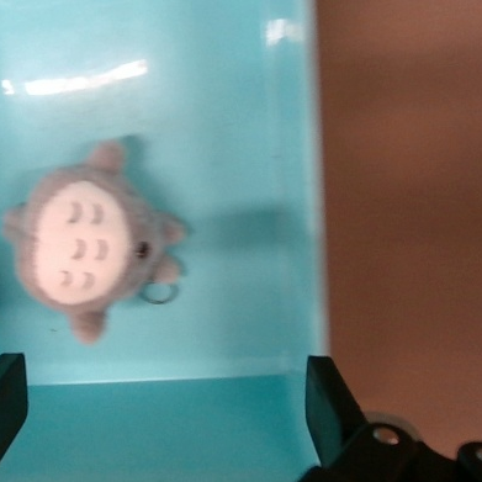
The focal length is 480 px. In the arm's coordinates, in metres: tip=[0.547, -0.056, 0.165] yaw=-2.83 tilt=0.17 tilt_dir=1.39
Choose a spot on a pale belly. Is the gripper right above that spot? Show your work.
Pale belly: at (89, 248)
Where the gripper would land: (200, 236)
Gap right in the image ≈ -0.056 m
Gap up in the image ≈ 0.014 m, after correcting for the viewing angle (in raw pixels, the point is below the landing spot)
Image right, in the arm's axes = (cos(yaw), sin(yaw)) = (cos(-2.83), sin(-2.83)) = (-0.952, -0.307)
Image up, in the arm's axes = (-sin(yaw), cos(yaw)) = (0.307, -0.952)
Move = gap right × image right + gap up × image up = -0.056 × (-0.952, -0.307) + 0.014 × (0.307, -0.952) = (0.058, 0.004) m
New position = tip + move = (0.547, -0.056) + (0.058, 0.004) = (0.605, -0.052) m
Length of the move = √(0.058² + 0.004²) = 0.058 m
Lined up (within 0.02 m)? 0.058 ≥ 0.02, so no
